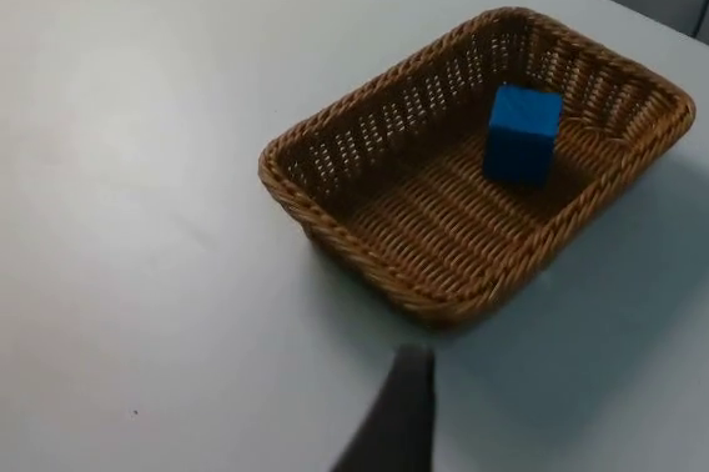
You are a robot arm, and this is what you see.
**From end to end, how long is the cube @ (523, 132) in cm?**
7.0

**The cube @ (523, 132): how wide in cm?**
4.7

**Tell me the distance between the camera and the basket @ (375, 91). Measure in cm.**
56.5

